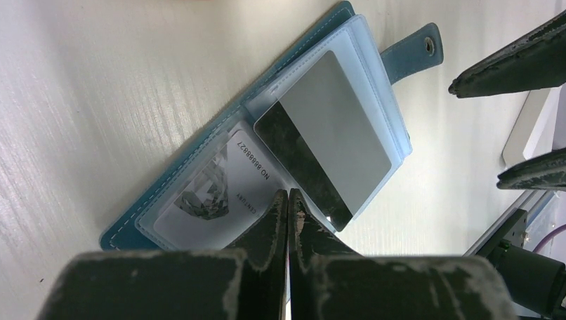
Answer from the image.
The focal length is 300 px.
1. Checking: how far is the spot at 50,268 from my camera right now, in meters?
0.106 meters
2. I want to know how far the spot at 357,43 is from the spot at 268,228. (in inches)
4.1 inches
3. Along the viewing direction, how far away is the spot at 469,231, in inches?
12.6 inches
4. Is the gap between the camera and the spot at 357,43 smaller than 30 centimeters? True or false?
True
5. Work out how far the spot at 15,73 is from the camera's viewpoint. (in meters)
0.092 meters
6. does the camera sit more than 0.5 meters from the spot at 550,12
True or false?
False
